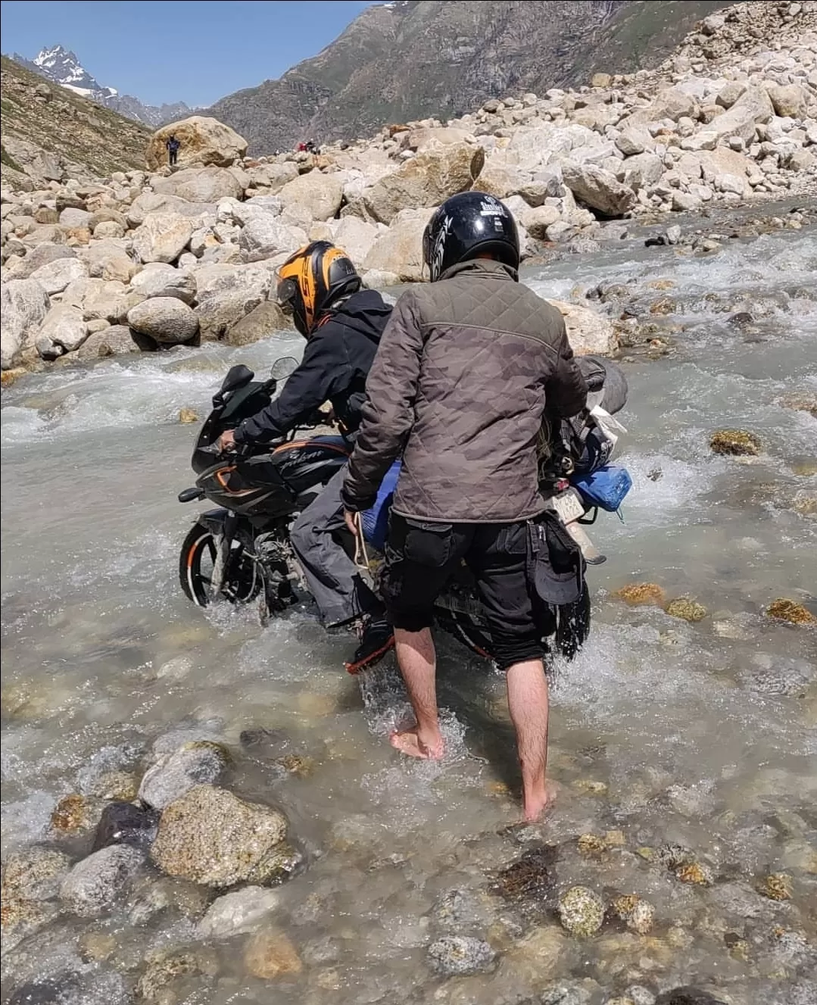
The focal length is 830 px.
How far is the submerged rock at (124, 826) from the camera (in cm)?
345.7
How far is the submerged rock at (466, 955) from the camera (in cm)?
288.1
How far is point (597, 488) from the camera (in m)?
3.904
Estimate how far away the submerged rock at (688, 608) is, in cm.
508.6
